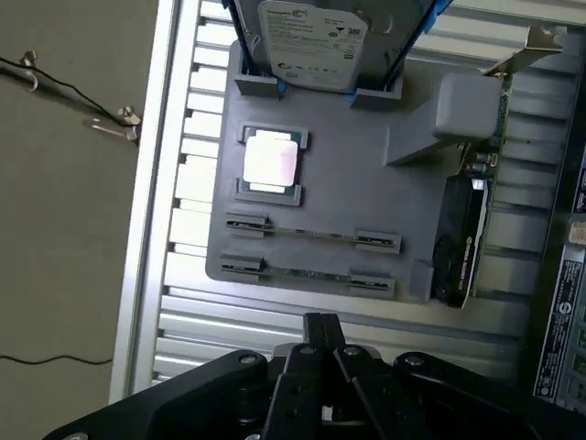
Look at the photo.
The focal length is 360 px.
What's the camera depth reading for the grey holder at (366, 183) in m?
0.310
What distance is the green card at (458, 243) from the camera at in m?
0.244
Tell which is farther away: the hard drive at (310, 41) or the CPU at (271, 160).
CPU
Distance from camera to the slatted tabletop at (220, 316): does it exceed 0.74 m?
No
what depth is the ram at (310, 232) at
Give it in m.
0.309
